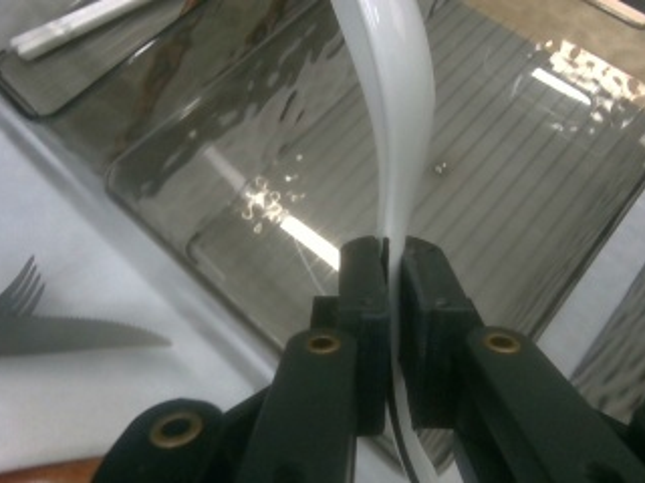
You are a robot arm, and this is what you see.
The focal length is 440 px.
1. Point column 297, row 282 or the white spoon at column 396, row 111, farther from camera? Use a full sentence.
Between point column 297, row 282 and the white spoon at column 396, row 111, the object deeper in the scene is point column 297, row 282.
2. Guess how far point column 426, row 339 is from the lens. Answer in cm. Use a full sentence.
Looking through the camera, point column 426, row 339 is about 7.4 cm away.
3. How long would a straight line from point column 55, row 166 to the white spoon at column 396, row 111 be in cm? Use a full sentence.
The distance of point column 55, row 166 from the white spoon at column 396, row 111 is about 24.5 cm.
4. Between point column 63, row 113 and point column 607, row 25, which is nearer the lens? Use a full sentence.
In the depth comparison of point column 607, row 25 and point column 63, row 113, the closer one is point column 63, row 113.
